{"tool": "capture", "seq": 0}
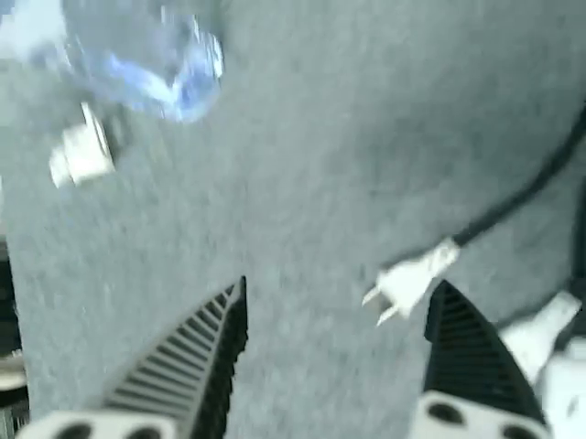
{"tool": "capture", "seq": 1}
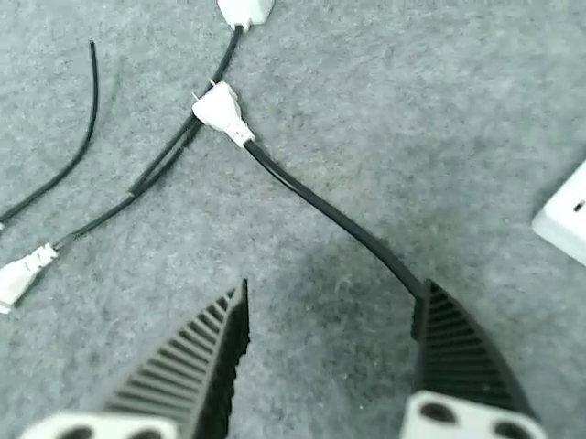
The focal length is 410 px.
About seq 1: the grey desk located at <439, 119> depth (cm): 17.6
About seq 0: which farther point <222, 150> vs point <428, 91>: point <222, 150>
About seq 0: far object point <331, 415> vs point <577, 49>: point <331, 415>
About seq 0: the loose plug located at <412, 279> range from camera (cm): 20.9
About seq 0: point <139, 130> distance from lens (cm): 29.0
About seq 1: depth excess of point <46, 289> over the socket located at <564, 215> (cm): 5.1
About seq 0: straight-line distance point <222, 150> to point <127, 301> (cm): 13.1
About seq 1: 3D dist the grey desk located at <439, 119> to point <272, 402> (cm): 13.2
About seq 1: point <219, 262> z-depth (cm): 17.6
